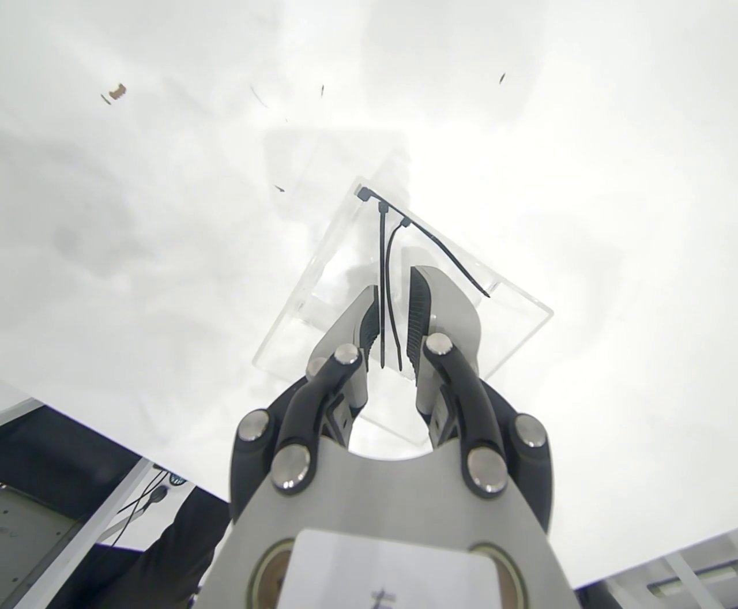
Compute the depth of the point at <432, 263> in camera coordinates. Round it. Answer: 14 cm
Does the point at <497, 350> sit beyond the 33 cm mark from the camera? Answer: no
Depth reading at the point at <601, 201>? Round it. Answer: 13 cm
If you stretched a string from the point at <601, 201> straight to the point at <497, 350>, how long would it be? Round it. Answer: 10 cm
nearer the camera? the point at <396, 413> or the point at <110, 20> Answer: the point at <110, 20>
Depth to the point at <236, 159>, please. Round it. Answer: 12 cm
